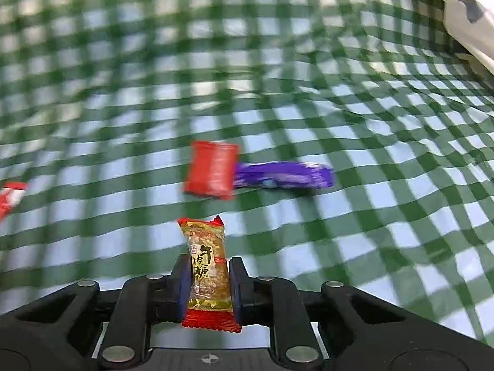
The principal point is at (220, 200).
Suppose the camera sits at the origin with axes x right, y up, z forward. Where, in m, is the red packet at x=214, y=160?
Answer: (0.005, 0.034, 0.362)
